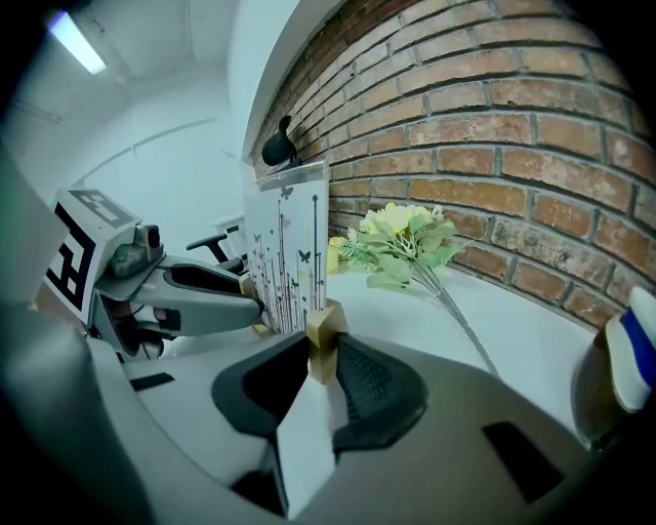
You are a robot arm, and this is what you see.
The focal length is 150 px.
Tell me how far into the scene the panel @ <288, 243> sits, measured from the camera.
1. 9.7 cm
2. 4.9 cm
1. 9.7 cm
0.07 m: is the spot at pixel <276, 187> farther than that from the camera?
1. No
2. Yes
2. Yes
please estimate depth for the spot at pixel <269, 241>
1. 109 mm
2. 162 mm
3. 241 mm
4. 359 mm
1. 109 mm
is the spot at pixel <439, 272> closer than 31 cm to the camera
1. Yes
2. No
1. Yes
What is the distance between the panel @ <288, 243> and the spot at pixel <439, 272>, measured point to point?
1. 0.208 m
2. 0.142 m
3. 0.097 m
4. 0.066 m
1. 0.208 m
